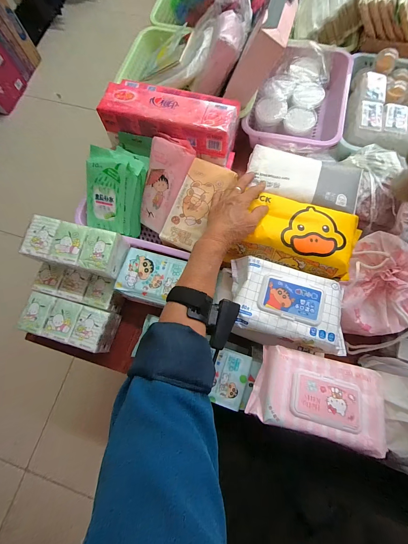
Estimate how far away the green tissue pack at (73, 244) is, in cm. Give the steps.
Opposite edges: (25, 233), (124, 259)
Actual size: about 18.4 cm
Apparent size = sqrt((124 - 25)^2 + (259 - 233)^2) = 102 px
Focal length: about 240 px
Distance = focal length * actual size / apparent size = 240 * 18.4 / 102 = 43.3 cm
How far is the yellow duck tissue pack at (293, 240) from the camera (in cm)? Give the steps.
Opposite edges: (235, 245), (346, 274)
Actual size: about 19.3 cm
Apparent size = sqrt((346 - 235)^2 + (274 - 245)^2) = 115 px
Distance = focal length * actual size / apparent size = 240 * 19.3 / 115 = 40.3 cm
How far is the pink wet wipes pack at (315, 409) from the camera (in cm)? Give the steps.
Opposite edges: (249, 396), (386, 438)
Actual size: about 21.2 cm
Apparent size = sqrt((386 - 249)^2 + (438 - 396)^2) = 143 px
Distance = focal length * actual size / apparent size = 240 * 21.2 / 143 = 35.6 cm
